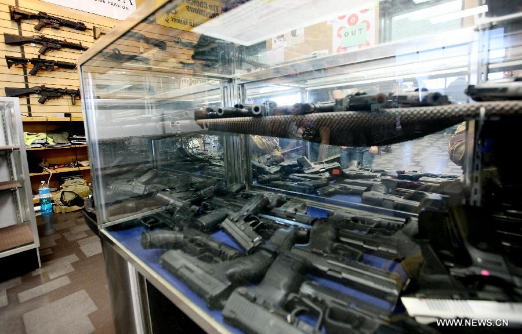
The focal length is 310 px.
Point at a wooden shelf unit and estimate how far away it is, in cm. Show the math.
Location: (51, 119)
Opposite edges: (22, 119), (83, 119)
Size in the image = 83 - 22 = 61 px
True size ~ 75.0 cm
Depth = focal length * true size / size in the image = 310 * 75.0 / 61 = 381.1 cm
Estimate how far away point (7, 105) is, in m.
2.224
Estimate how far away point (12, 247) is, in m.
2.149
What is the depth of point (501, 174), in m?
1.026
